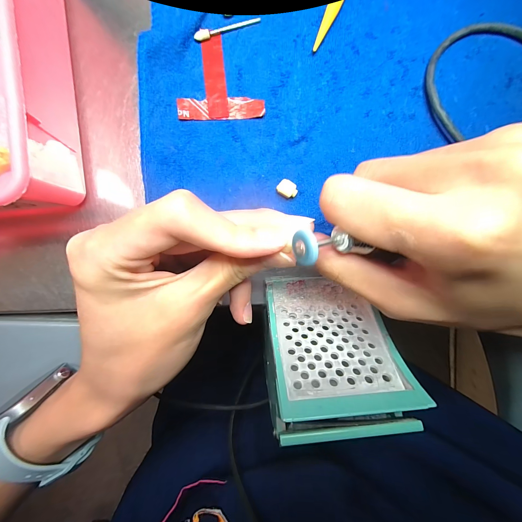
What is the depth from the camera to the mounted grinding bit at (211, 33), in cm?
16.9
